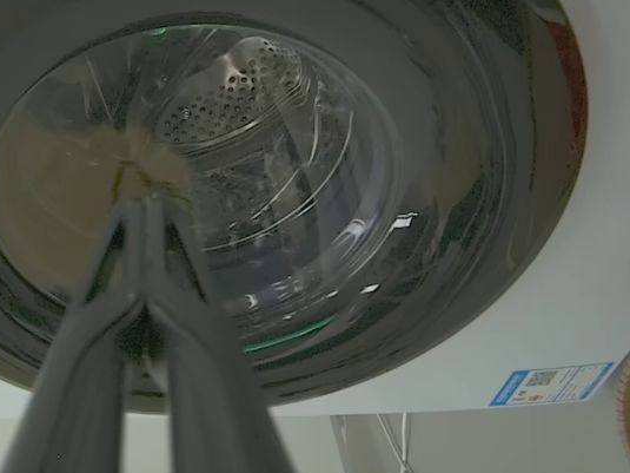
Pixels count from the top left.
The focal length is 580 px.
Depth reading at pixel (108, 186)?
roughly 43.9 cm
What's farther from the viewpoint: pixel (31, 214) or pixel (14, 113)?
pixel (31, 214)
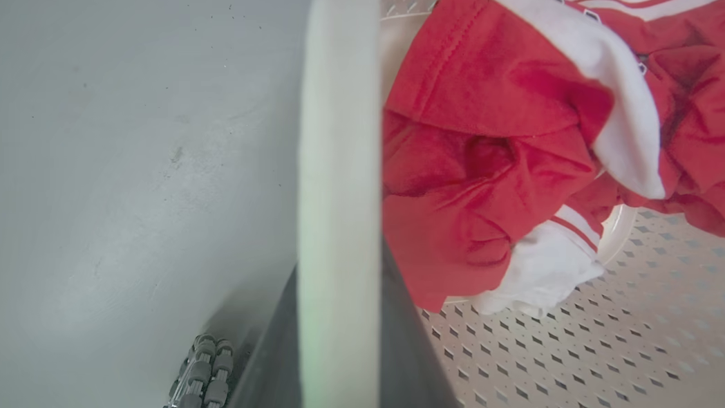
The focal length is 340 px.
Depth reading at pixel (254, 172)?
roughly 41.8 cm
